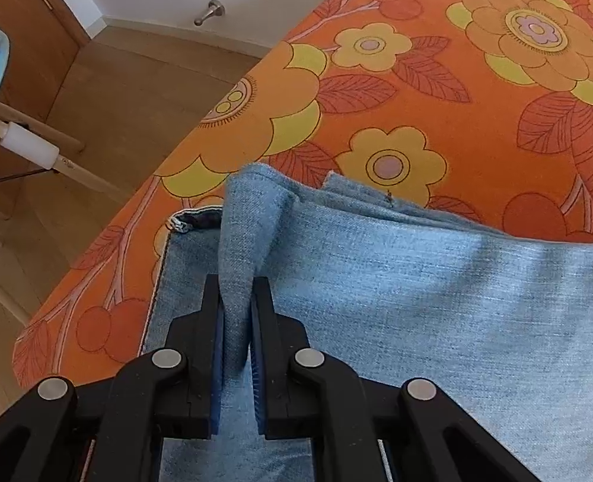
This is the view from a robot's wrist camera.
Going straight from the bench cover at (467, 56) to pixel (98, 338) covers 0.334 metres.
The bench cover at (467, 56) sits 0.236 metres from the camera.
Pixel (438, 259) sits 0.130 metres from the camera.
